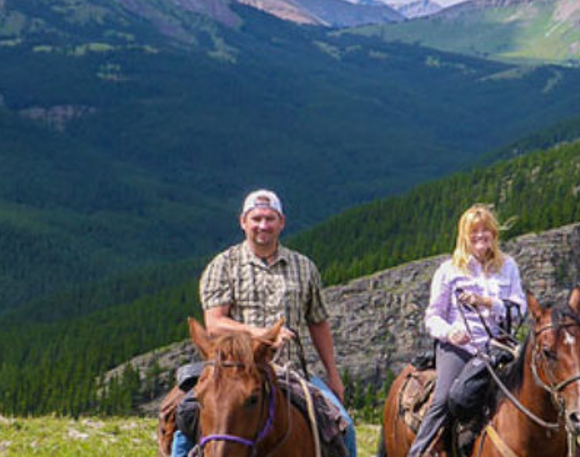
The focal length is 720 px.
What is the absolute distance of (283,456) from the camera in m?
6.94

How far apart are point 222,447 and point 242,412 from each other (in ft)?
1.09

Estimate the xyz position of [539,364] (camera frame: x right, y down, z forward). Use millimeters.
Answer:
(2912, 1614, 7939)

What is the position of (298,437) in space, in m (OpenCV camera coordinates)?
(0.10, 2.12, 7.20)

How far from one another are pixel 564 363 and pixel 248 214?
158 inches

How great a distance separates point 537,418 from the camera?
8110 millimetres

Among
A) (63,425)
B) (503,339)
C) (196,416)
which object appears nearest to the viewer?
(196,416)

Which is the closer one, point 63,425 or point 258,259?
point 258,259

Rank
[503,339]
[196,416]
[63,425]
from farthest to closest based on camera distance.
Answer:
[63,425] > [503,339] > [196,416]

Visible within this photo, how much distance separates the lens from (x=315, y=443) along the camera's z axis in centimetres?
744

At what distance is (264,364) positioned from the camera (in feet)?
21.3

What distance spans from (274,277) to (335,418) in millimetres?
1792

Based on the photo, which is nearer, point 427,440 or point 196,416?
point 196,416

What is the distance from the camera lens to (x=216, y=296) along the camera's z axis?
28.5ft

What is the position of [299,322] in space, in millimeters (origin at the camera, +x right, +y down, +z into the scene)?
(148, 1168, 8766)

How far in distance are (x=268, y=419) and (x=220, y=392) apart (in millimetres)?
628

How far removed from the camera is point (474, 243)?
31.9 feet

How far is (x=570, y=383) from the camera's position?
24.0 ft

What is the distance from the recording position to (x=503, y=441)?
8.57 metres

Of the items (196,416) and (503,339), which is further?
(503,339)

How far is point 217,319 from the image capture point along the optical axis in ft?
26.8

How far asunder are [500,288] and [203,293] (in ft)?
13.2

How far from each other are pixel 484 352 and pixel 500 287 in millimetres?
969
